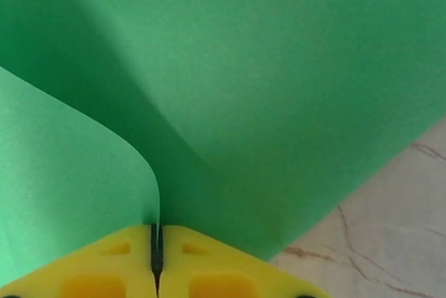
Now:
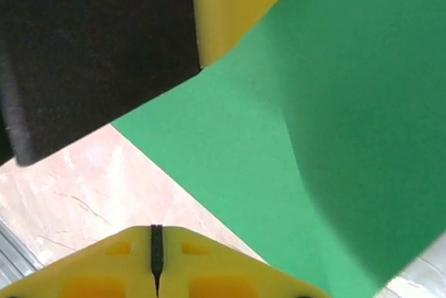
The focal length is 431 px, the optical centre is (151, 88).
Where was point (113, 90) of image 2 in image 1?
moved
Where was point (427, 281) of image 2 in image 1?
out of view
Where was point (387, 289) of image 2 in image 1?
out of view
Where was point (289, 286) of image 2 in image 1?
on the gripper
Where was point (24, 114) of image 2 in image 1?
out of view
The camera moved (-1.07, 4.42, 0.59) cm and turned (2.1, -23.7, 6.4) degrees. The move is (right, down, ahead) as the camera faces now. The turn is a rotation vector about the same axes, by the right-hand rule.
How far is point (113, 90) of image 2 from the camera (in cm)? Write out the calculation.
In image 1: it moved, so can't triangulate
Estimated depth ≈ 7.0 cm
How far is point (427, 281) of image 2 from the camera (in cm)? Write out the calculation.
In image 1: out of view, so can't triangulate
Estimated depth ≈ 10.1 cm
